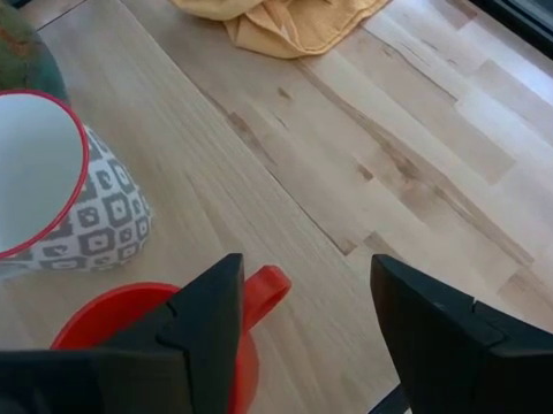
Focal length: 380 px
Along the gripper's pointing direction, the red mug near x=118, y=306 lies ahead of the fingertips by 46 mm.
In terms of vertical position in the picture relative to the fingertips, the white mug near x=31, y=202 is further up.
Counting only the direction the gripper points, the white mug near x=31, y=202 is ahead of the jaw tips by 69 mm.
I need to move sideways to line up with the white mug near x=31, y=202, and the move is 129 mm to the left.
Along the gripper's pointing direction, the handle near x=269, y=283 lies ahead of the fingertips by 55 mm.
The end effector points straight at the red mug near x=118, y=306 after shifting 85 mm to the left and 46 mm down.
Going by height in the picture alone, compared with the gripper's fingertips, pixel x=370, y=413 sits lower.
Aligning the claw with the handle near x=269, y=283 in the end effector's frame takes 17 mm to the left and 40 mm down.
